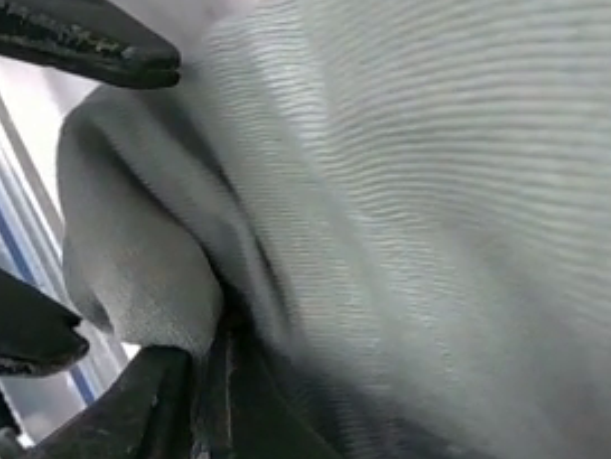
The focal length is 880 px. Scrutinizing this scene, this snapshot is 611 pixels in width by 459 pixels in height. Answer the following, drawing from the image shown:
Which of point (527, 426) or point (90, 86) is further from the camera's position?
point (90, 86)

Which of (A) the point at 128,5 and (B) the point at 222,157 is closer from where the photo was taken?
(B) the point at 222,157

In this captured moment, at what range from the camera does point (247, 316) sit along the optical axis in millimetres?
134

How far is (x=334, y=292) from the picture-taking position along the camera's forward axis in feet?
0.363

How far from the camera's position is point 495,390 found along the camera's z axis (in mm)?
93

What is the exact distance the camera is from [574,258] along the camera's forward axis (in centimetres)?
7.5

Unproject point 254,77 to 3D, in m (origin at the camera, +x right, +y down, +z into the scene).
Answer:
(-0.006, -0.018, 0.107)

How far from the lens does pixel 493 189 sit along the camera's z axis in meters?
0.079

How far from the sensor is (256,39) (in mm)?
104

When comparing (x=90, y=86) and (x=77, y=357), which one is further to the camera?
(x=90, y=86)

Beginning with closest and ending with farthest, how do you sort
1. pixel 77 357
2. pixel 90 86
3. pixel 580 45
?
pixel 580 45
pixel 77 357
pixel 90 86

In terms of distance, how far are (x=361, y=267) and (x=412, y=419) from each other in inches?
0.78

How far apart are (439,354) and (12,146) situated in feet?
0.685

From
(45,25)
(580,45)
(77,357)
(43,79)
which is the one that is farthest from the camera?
(43,79)

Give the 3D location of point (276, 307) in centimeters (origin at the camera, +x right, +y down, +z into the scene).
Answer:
(-0.4, 1.1, 12.5)

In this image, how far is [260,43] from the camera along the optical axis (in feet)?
0.340

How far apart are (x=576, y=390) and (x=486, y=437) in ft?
0.057

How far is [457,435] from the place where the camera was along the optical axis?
0.102 meters

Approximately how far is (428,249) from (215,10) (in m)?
0.051

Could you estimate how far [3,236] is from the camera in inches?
13.33

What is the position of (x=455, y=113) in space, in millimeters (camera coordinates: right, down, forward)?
(13, -10, 79)

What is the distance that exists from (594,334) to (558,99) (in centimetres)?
2.1
